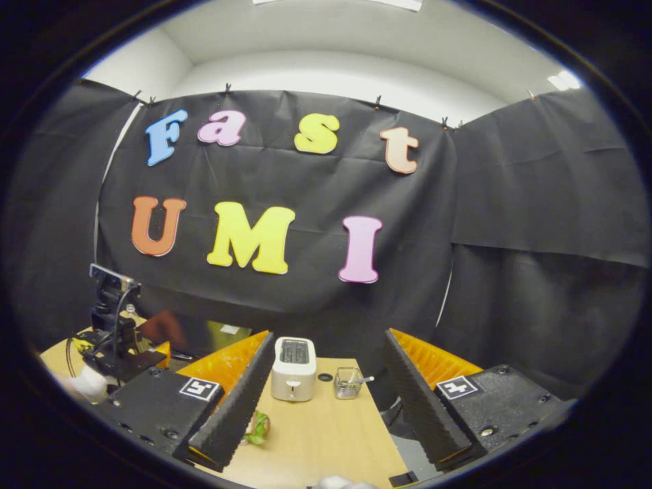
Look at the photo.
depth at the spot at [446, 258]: 0.913 m
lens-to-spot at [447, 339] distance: 0.780 m
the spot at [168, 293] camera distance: 0.785 m
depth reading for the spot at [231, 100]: 0.843 m
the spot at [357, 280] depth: 0.876 m
